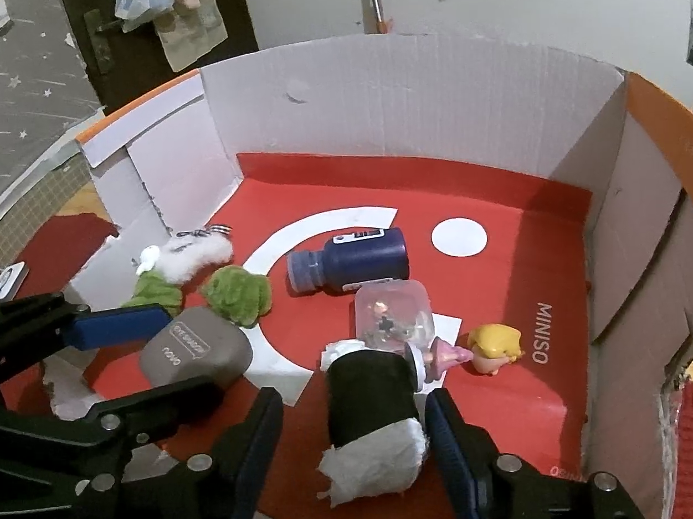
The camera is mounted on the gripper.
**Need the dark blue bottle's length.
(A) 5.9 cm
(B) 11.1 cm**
A

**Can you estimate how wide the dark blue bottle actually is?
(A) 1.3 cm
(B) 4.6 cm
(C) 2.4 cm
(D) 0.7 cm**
C

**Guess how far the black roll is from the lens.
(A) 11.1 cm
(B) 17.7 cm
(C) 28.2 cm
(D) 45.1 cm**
A

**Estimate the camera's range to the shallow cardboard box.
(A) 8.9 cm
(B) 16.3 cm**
B

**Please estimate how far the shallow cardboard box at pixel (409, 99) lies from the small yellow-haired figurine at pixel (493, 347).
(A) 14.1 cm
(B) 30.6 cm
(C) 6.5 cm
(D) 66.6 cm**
A

